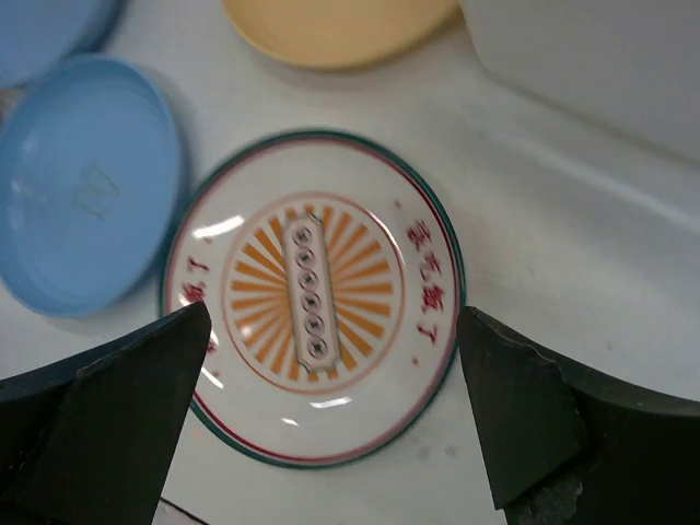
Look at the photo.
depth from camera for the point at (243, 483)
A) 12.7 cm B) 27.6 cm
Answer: B) 27.6 cm
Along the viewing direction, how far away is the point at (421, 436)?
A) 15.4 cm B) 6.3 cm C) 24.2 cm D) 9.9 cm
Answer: C) 24.2 cm
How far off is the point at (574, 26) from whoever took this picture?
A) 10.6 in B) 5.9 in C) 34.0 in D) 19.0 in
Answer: B) 5.9 in
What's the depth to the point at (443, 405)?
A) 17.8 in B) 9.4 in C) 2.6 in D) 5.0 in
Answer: B) 9.4 in
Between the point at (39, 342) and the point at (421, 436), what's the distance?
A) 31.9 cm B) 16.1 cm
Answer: A) 31.9 cm
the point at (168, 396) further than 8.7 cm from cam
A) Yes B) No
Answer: A) Yes
